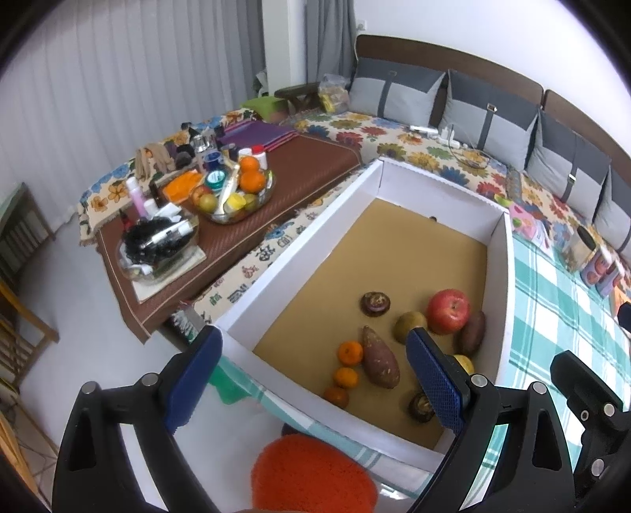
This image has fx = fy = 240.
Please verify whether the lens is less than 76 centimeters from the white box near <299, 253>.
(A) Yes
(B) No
A
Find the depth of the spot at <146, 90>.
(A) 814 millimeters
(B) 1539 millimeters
B
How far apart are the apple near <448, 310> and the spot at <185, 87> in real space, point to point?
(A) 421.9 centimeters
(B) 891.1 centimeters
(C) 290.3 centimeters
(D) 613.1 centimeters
C
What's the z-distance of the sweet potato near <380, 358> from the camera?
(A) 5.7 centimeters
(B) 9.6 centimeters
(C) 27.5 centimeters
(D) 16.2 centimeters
C
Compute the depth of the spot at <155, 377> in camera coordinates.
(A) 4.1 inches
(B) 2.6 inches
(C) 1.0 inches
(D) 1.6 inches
B
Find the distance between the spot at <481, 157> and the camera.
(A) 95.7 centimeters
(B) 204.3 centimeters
A
